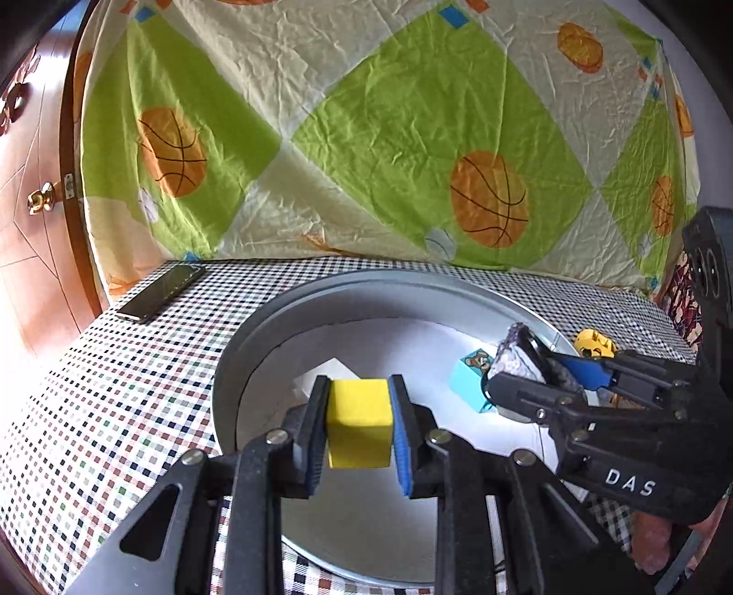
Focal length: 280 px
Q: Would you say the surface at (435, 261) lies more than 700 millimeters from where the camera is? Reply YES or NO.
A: NO
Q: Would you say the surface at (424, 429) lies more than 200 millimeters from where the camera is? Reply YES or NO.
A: NO
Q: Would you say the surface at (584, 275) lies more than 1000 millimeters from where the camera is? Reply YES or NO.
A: NO
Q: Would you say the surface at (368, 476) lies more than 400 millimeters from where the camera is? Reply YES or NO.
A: NO
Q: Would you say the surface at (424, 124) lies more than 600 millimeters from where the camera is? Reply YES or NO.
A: NO
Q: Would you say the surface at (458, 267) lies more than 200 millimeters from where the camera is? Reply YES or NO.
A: YES
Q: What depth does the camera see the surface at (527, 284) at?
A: I'd estimate 446 millimeters.
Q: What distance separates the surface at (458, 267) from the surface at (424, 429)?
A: Estimated: 437 millimeters.
